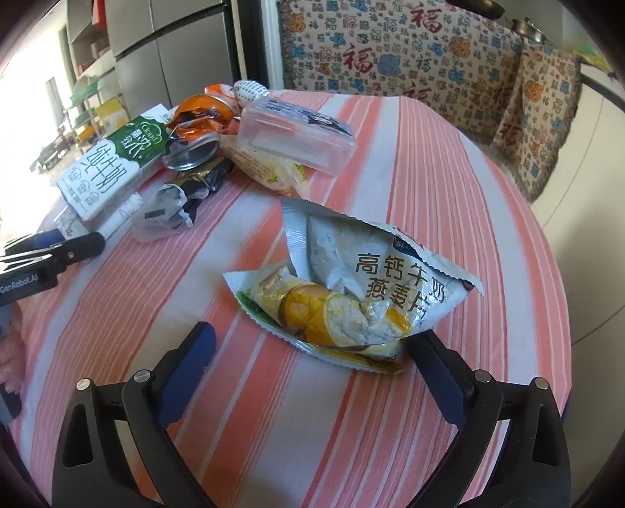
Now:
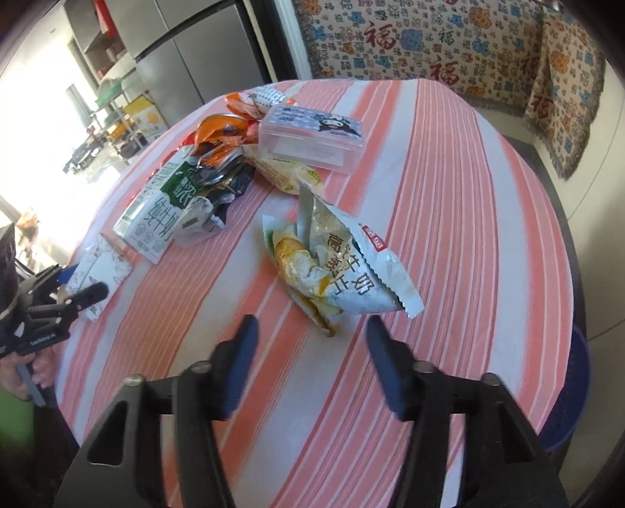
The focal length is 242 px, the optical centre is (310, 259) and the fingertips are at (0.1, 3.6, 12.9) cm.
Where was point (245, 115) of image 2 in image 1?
[226, 106]
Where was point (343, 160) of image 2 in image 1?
[328, 162]
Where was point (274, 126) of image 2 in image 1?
[260, 112]
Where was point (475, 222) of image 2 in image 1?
[473, 228]
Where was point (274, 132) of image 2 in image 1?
[259, 118]
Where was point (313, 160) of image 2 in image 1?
[297, 157]
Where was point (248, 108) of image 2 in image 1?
[228, 101]
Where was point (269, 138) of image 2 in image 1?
[252, 126]
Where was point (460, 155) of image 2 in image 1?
[449, 166]
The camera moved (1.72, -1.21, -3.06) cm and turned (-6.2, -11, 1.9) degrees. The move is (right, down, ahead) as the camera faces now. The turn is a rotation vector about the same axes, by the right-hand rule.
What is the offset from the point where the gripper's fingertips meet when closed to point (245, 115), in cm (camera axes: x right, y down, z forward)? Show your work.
Match in image 1: (226, 106)
Lens distortion: too large to triangulate
Depth ≈ 23.3 cm
Right of the camera ≈ -7.3 cm
Down from the camera ≈ -16.3 cm
Offset = (right, down, depth) - fingertips = (-7.3, -16.3, 23.3) - (0.1, 3.6, 12.9) = (-7.4, -19.9, 10.4) cm
Between the fingers? no
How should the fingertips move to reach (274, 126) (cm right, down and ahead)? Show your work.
Match in image 1: (260, 112)
Lens distortion: too large to triangulate
Depth ≈ 16.9 cm
Right of the camera ≈ -2.8 cm
Down from the camera ≈ -10.5 cm
Offset = (right, down, depth) - fingertips = (-2.8, -10.5, 16.9) - (0.1, 3.6, 12.9) = (-2.9, -14.1, 4.0) cm
Between the fingers? no
